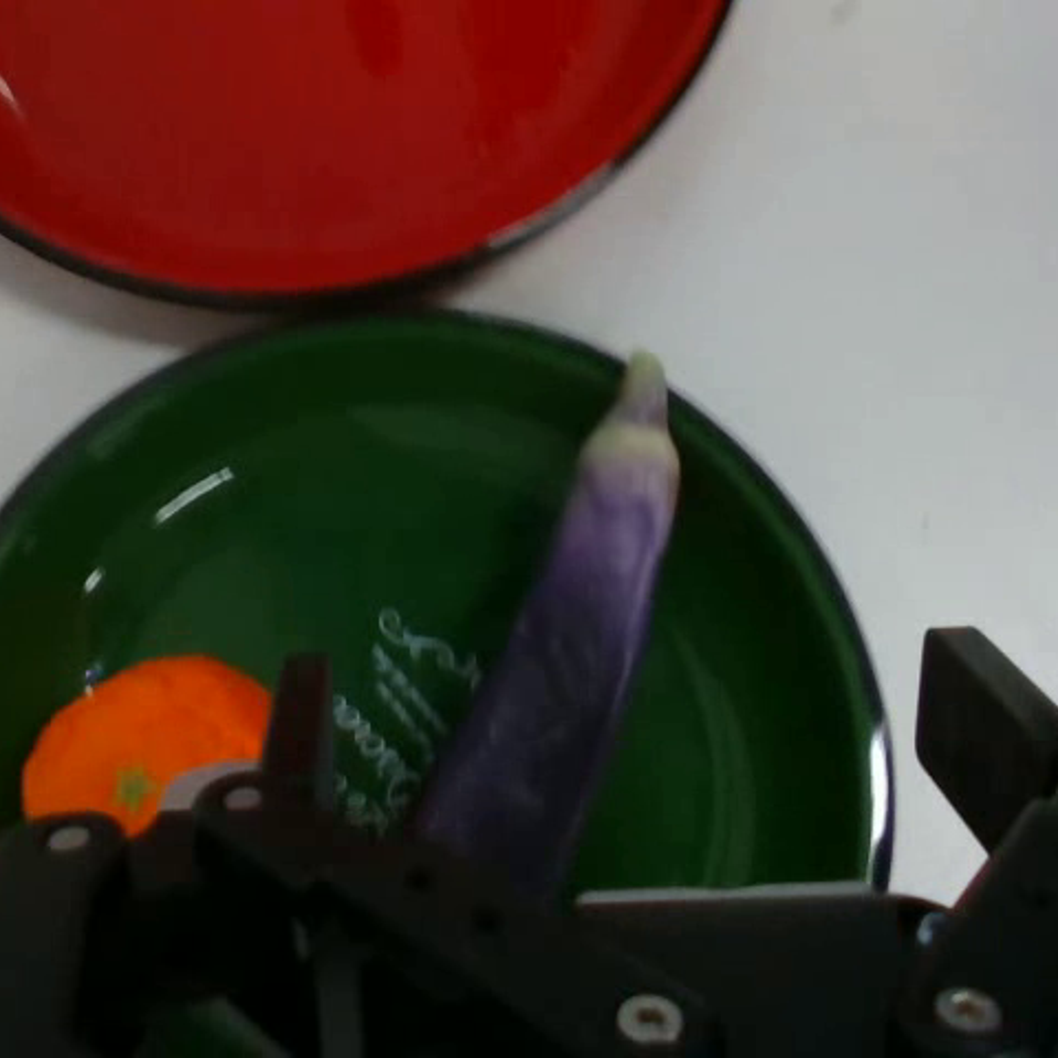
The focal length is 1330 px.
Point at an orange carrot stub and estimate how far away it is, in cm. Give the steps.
Position in the image: (139, 741)
Opposite edges: (25, 814), (252, 678)
Size in the image = sqrt((252 - 25)**2 + (814 - 678)**2) = 265 px
True size ~ 5.5 cm
Distance = focal length * true size / size in the image = 1330 * 5.5 / 265 = 27.6 cm
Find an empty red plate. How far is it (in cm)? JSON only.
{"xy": [272, 131], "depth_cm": 35.7}
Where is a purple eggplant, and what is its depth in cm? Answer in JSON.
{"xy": [569, 627], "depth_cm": 29.5}
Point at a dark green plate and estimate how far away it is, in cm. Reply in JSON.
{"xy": [250, 497], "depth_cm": 33.9}
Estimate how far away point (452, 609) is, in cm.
33.4
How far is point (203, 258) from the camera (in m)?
0.340
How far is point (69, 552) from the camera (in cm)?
32.8
